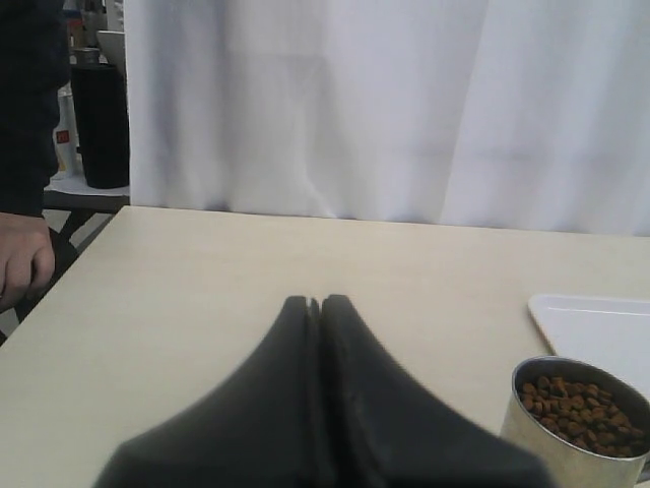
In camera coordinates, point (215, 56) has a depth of 0.596m.
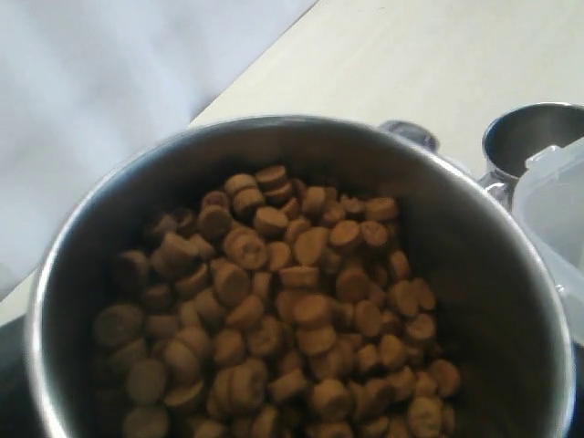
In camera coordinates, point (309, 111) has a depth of 0.527m.
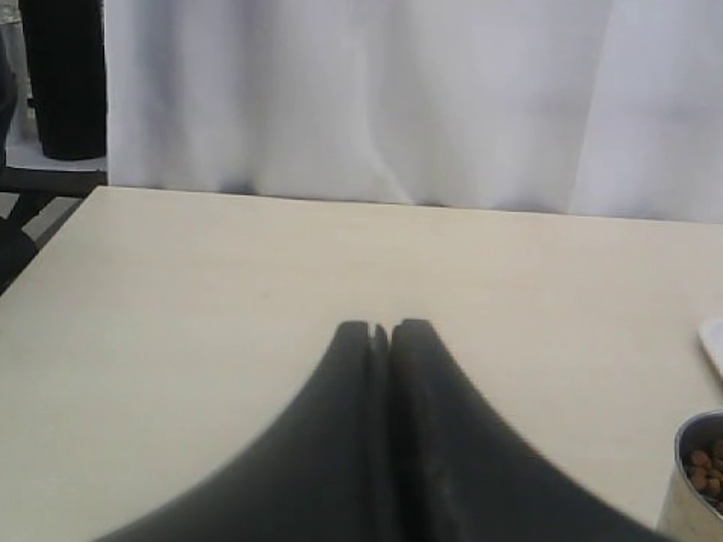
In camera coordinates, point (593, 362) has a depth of 0.488m.
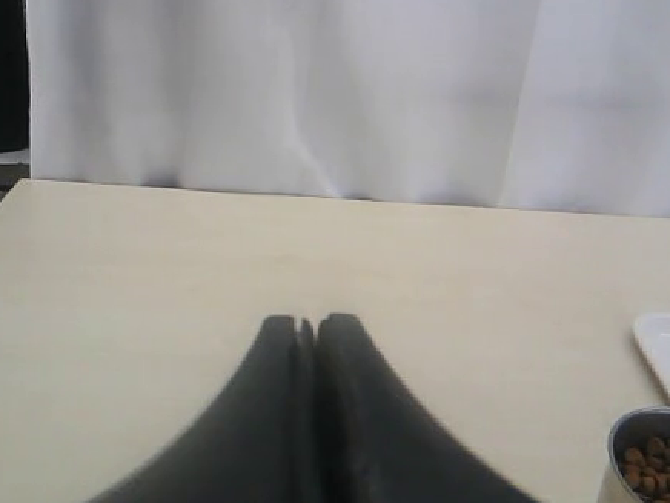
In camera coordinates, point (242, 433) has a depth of 0.081m.
